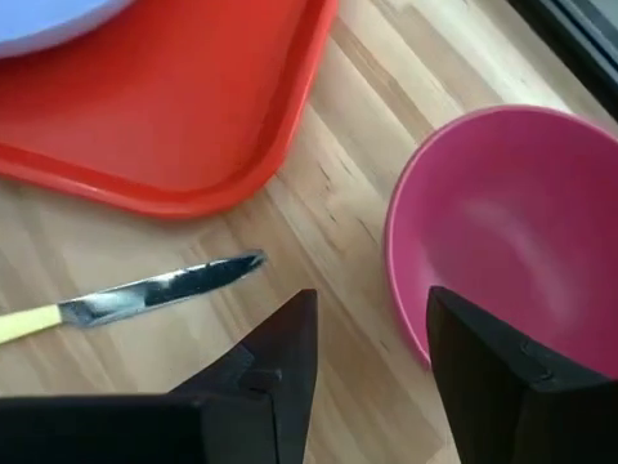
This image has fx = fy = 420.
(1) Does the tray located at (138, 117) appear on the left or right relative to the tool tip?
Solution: left
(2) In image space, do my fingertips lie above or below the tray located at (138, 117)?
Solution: below
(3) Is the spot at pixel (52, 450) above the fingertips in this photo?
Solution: no
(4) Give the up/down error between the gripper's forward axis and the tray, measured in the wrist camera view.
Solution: 3.3cm up
